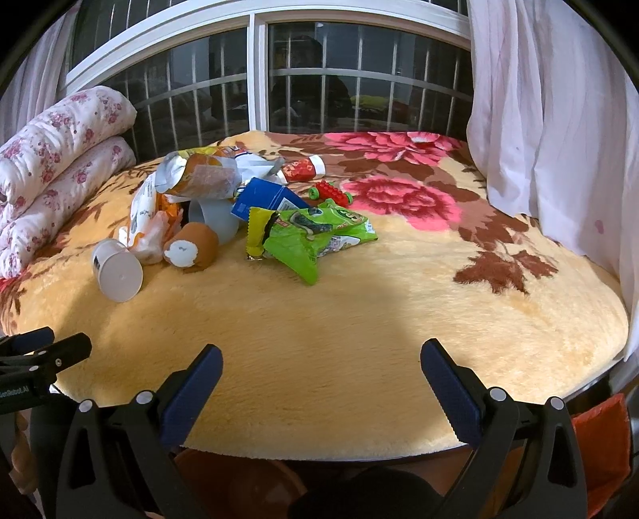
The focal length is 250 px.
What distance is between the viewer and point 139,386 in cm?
12.3

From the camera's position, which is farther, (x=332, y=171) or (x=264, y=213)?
(x=332, y=171)

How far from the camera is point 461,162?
52.2cm

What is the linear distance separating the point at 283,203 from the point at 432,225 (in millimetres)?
215

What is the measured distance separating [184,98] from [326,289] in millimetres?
882

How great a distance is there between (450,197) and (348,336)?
362 mm

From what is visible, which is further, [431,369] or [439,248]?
[439,248]

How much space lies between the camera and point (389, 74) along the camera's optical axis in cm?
55.3

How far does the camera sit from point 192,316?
0.544ft

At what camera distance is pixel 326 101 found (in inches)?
25.05

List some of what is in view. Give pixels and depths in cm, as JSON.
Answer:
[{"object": "blanket", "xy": [360, 319], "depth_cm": 17.5}]

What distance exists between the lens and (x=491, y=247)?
285 mm

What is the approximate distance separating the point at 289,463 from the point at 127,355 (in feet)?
0.457

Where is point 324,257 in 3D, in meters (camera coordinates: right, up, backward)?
(0.003, 0.020, -0.254)

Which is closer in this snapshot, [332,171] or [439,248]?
[439,248]

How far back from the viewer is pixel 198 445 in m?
0.112

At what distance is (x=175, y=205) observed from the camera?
0.765 feet

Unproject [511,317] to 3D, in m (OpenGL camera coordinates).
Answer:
(0.163, -0.035, -0.163)
